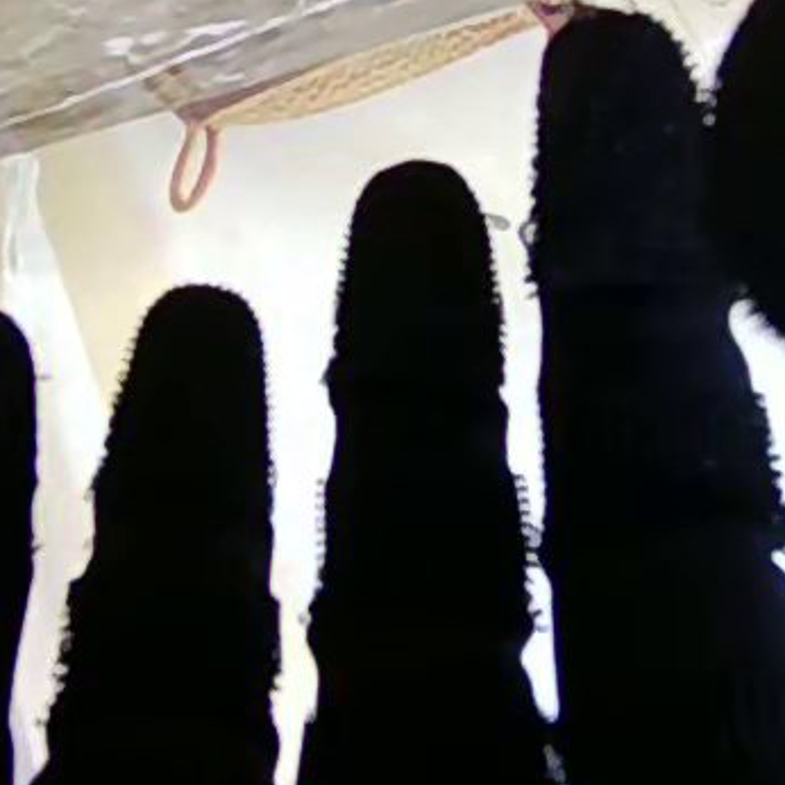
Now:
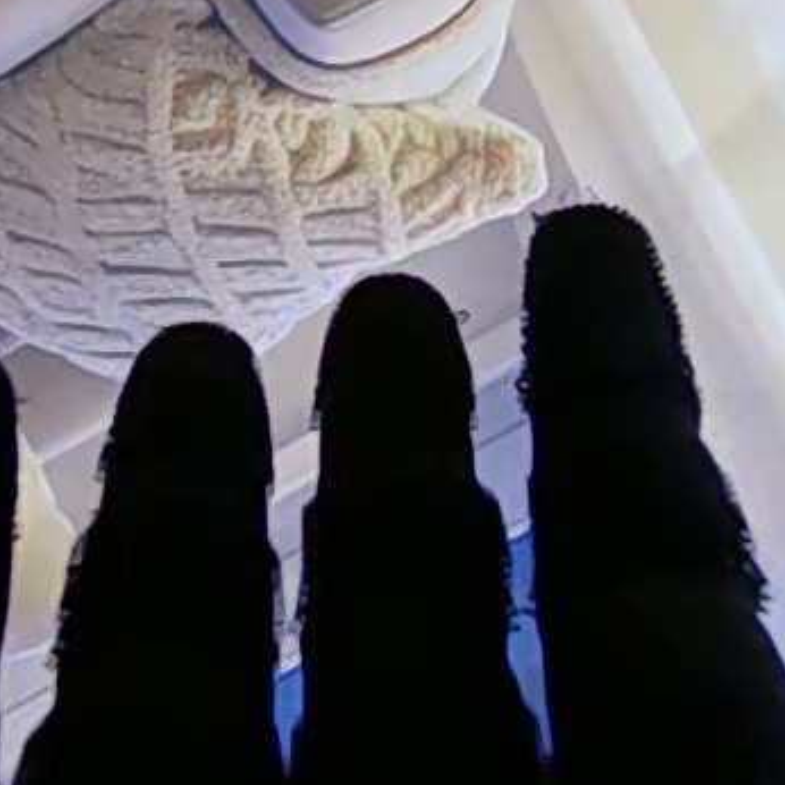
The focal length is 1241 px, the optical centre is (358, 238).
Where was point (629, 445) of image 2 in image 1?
on the gripper
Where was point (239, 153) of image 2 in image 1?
out of view
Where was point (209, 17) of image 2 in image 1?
out of view
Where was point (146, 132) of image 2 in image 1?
out of view
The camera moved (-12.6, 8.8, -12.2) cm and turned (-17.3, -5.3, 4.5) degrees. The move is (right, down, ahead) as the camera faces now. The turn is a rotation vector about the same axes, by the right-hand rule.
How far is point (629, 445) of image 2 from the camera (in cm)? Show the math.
Same point in image 1: it moves with the camera, so can't triangulate
Estimated depth ≈ 9.7 cm
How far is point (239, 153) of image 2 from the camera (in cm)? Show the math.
Same point in image 1: out of view, so can't triangulate
Estimated depth ≈ 49.7 cm
